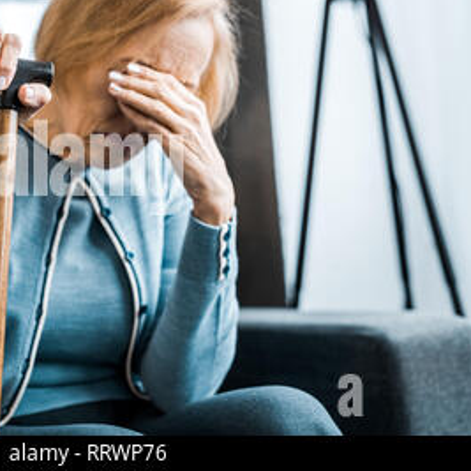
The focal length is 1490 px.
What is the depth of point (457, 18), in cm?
249.8
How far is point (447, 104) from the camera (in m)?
2.532
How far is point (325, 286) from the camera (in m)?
2.694
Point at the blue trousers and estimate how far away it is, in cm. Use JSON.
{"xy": [187, 418], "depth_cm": 166.8}
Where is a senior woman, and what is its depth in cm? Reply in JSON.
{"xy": [71, 242], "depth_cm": 172.1}
